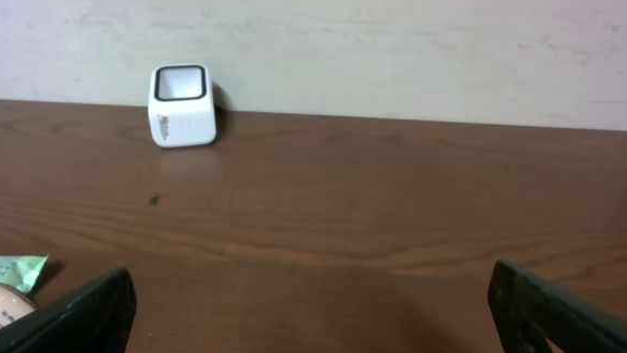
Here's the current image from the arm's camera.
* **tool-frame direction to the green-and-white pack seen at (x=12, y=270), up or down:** down
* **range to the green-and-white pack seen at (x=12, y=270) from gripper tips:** 29.8 centimeters
